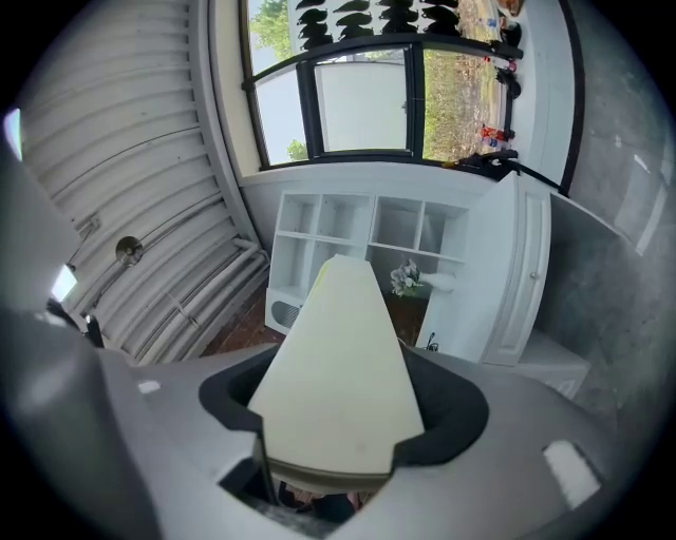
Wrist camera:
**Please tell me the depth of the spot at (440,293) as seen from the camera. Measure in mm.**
848

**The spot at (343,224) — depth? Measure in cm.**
108.4

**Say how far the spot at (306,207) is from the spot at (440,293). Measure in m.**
1.108

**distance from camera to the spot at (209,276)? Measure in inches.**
56.1

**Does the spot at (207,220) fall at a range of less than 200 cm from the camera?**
Yes

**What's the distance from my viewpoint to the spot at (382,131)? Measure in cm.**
94.7

